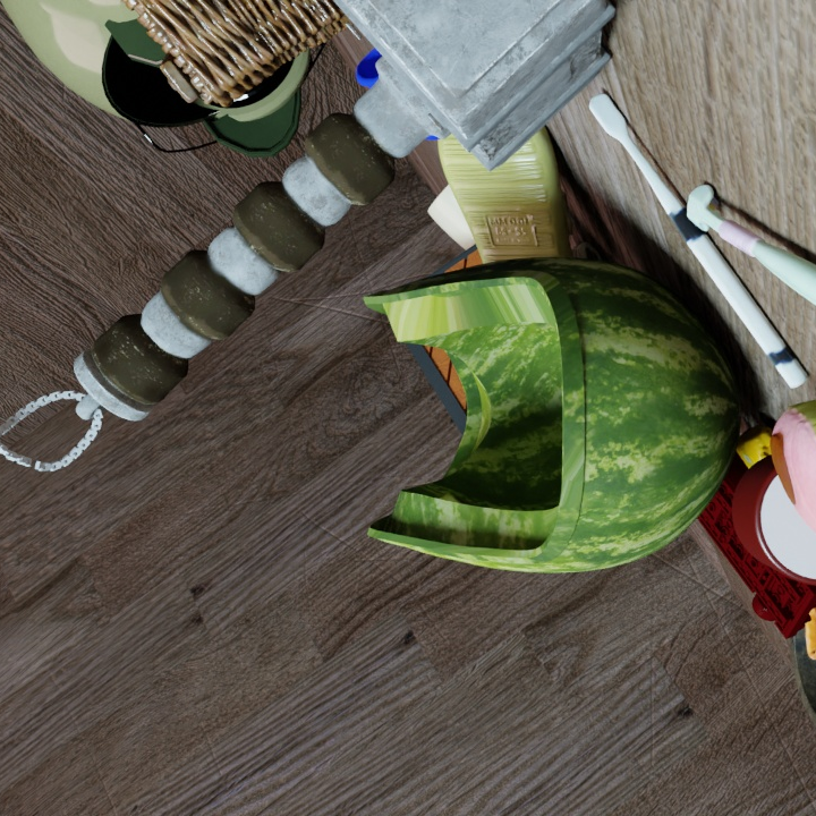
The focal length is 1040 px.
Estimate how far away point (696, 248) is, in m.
0.55
